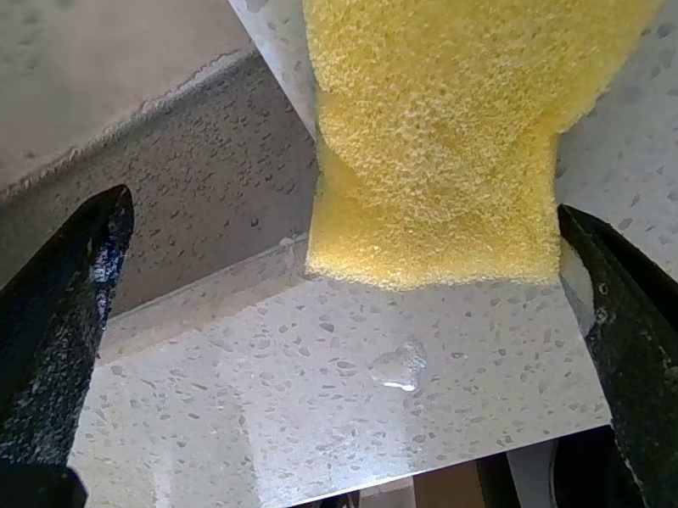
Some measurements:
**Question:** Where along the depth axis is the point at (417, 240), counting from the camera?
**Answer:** It's roughly 12.1 cm from the lens.

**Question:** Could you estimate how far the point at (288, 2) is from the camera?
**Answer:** About 10.6 cm from the camera.

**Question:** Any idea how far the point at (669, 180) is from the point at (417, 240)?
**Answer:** 6.4 cm

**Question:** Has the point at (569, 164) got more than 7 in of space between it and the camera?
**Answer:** no

